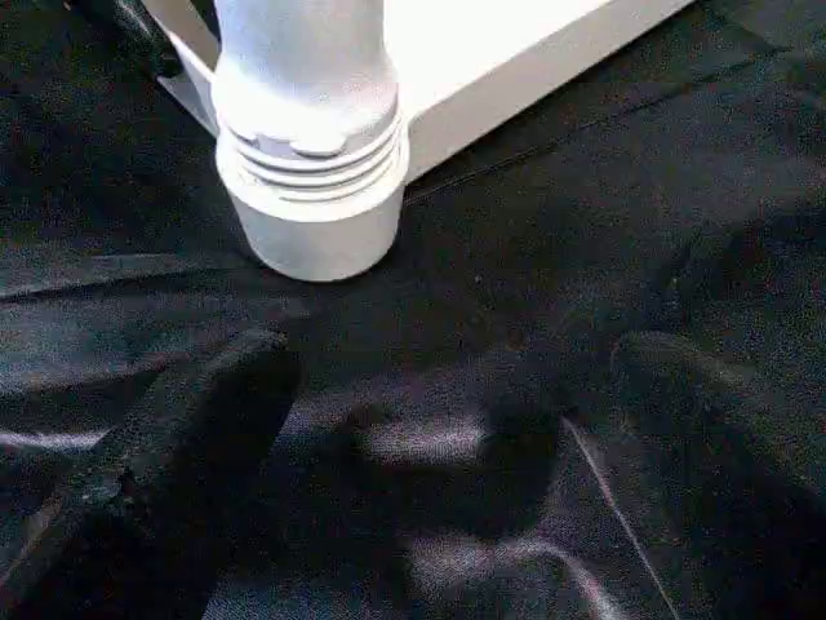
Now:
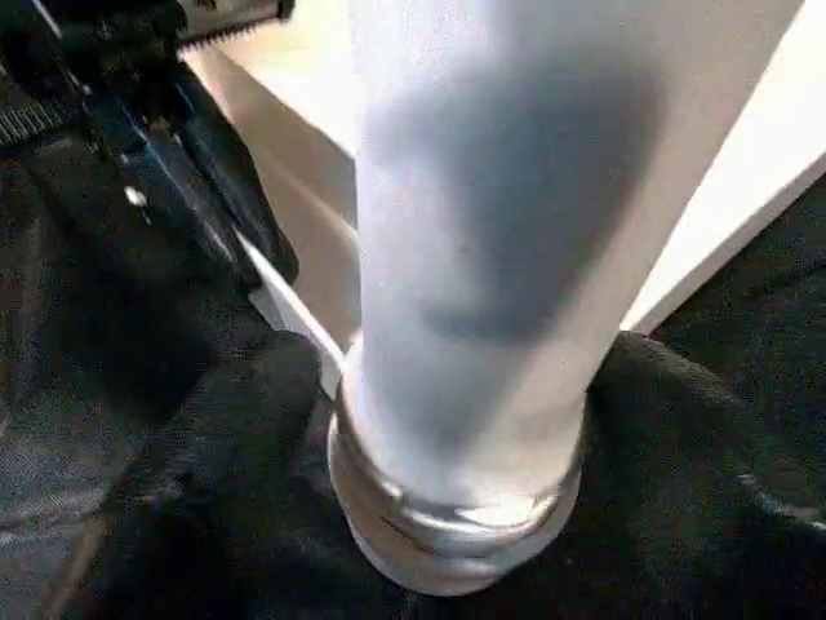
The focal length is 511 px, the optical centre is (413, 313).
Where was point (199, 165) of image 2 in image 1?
out of view
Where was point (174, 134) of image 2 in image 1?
out of view
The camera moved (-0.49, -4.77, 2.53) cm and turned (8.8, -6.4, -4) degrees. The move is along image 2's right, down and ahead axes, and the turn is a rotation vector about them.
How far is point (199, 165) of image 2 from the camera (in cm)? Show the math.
Same point in image 1: out of view, so can't triangulate
Estimated depth ≈ 18.1 cm
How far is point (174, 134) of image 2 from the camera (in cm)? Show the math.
Same point in image 1: out of view, so can't triangulate
Estimated depth ≈ 18.0 cm
